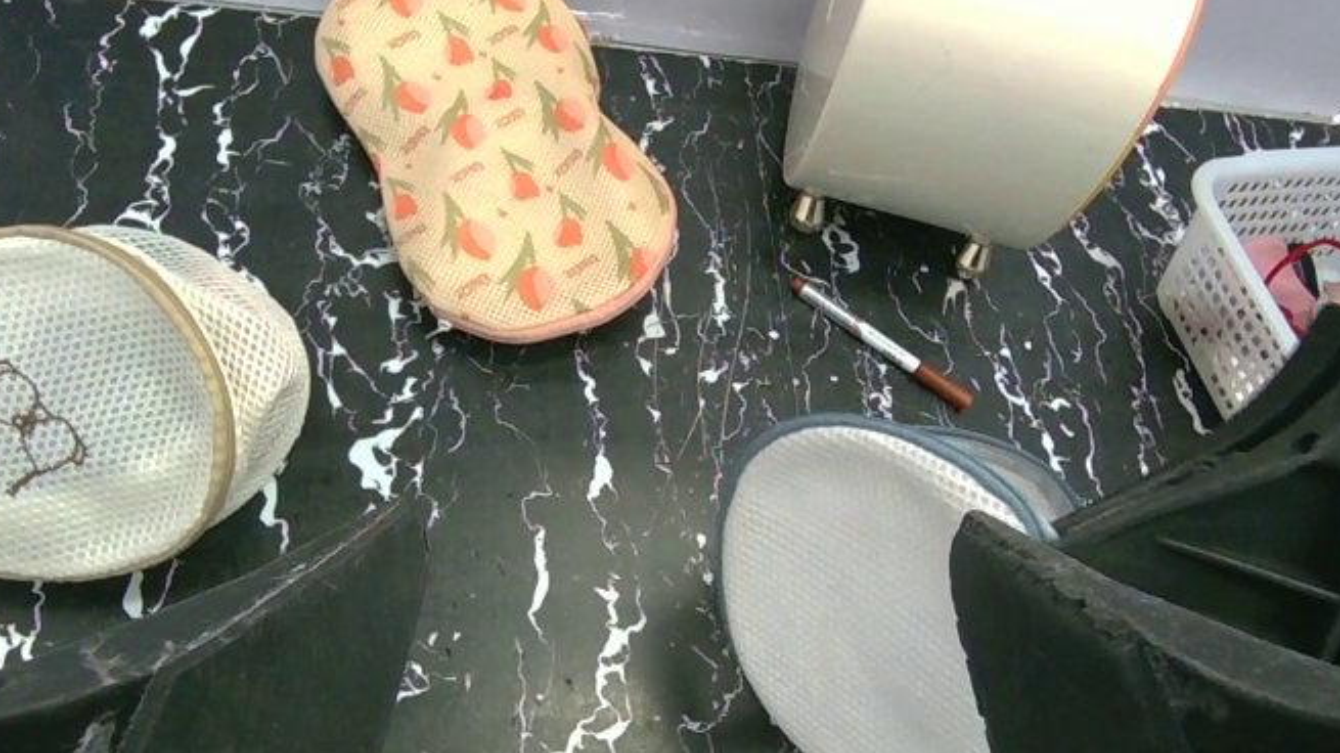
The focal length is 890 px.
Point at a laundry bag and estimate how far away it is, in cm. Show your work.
Position in the image: (76, 367)
Endpoints: (76, 230), (76, 580)
Size in the image = 580 - 230 = 350 px
True size: about 15.5 cm
Depth = focal length * true size / size in the image = 890 * 15.5 / 350 = 39.4 cm
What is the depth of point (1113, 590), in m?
0.105
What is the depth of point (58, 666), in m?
0.081
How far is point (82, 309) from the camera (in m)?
0.378
